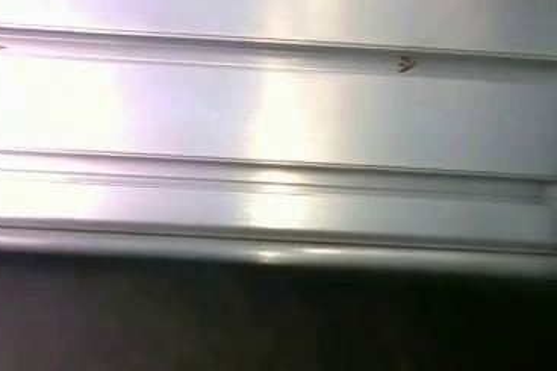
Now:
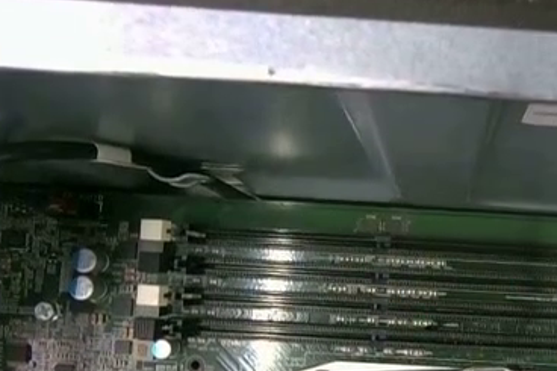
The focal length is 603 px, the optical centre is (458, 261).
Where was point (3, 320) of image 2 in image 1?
out of view
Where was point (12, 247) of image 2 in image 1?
out of view
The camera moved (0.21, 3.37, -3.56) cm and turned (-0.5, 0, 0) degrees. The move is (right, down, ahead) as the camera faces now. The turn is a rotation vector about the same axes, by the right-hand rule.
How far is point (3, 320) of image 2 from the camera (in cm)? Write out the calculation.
Match in image 1: out of view, so can't triangulate
Depth ≈ 19.7 cm
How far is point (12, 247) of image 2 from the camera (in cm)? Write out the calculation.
Match in image 1: out of view, so can't triangulate
Depth ≈ 19.8 cm
